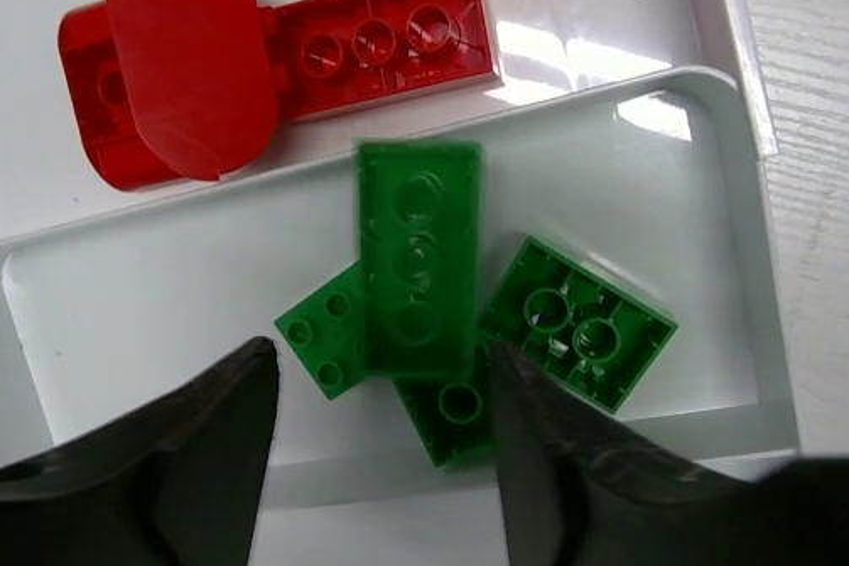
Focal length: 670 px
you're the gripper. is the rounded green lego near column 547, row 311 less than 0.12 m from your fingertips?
yep
